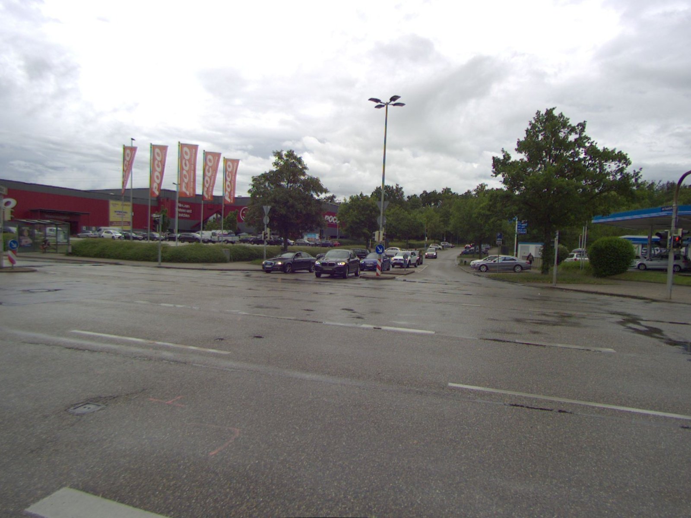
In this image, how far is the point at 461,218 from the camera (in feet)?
181

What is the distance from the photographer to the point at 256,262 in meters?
31.3

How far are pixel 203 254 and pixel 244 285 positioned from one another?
20548 mm

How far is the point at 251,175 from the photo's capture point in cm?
3735

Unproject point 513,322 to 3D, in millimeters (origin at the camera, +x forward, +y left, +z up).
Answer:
(9344, -3620, -1320)

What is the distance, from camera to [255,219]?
1392 inches

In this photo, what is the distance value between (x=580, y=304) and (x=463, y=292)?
3.81 metres

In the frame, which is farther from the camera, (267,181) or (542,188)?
(267,181)

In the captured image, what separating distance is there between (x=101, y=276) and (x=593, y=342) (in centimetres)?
1518

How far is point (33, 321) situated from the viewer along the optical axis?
6.69 metres

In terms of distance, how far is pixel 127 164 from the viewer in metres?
34.6

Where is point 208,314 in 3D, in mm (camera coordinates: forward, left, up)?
(8407, 2753, -1068)

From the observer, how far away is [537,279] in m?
25.6

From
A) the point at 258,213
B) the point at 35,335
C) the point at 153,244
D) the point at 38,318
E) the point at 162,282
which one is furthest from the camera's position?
the point at 258,213

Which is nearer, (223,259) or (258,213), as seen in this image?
(223,259)

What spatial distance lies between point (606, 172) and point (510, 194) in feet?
19.3

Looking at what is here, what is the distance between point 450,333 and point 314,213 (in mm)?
29318

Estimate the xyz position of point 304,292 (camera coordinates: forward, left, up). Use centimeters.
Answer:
(1289, 127, -99)

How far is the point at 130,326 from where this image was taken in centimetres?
673

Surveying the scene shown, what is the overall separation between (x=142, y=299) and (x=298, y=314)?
3.92 metres

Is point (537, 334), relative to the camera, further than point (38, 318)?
Yes

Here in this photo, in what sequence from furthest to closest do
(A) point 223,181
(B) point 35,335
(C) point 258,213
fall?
(A) point 223,181 > (C) point 258,213 > (B) point 35,335

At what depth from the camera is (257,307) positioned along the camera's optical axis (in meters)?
9.57
